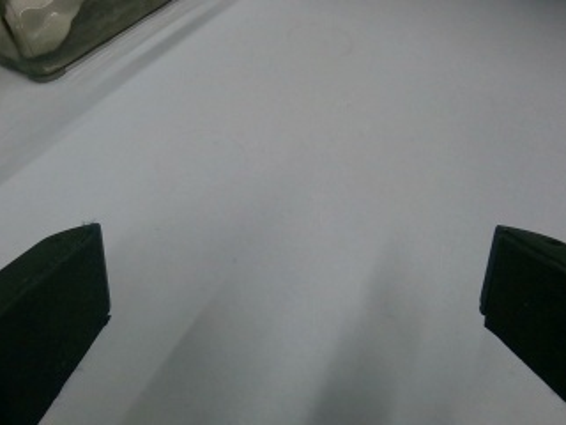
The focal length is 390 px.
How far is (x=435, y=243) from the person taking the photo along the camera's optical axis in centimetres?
15.6

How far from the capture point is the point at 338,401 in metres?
0.117

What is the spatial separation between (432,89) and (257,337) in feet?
0.556

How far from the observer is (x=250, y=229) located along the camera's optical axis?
14.9 centimetres

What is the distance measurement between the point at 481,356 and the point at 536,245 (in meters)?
0.070

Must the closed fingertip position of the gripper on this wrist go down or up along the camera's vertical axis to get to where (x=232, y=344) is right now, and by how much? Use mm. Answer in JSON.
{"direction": "down", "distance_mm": 35}

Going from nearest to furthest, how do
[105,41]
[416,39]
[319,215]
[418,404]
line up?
1. [418,404]
2. [319,215]
3. [105,41]
4. [416,39]

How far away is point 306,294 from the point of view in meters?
0.136

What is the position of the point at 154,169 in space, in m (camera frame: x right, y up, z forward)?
(-0.055, 0.019, 0.162)

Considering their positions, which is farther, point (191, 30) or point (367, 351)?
point (191, 30)

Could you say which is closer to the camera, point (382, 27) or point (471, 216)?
point (471, 216)

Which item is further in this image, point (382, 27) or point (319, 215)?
point (382, 27)

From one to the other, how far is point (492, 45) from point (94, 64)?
24.2cm

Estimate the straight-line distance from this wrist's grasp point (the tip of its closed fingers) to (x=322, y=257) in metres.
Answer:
0.035

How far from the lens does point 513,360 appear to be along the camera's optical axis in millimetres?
131

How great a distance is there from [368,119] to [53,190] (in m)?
0.148

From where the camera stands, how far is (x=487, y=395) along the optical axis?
12.3 centimetres

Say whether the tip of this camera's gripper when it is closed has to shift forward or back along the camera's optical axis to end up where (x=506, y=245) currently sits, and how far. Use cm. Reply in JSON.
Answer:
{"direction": "back", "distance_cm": 3.3}

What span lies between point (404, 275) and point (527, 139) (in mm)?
113

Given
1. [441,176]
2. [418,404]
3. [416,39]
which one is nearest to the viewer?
[418,404]

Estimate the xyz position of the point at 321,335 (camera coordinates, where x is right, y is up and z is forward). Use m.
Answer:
(0.012, -0.041, 0.128)

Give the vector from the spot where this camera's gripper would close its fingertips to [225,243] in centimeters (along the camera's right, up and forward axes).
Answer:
(-2.5, -0.4, 3.1)

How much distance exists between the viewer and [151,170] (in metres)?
0.161

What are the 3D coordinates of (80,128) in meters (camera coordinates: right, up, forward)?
(-0.094, 0.039, 0.171)

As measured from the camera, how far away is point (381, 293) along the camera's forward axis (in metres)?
0.140

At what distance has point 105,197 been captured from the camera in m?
0.150

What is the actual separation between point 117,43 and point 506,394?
0.792 feet
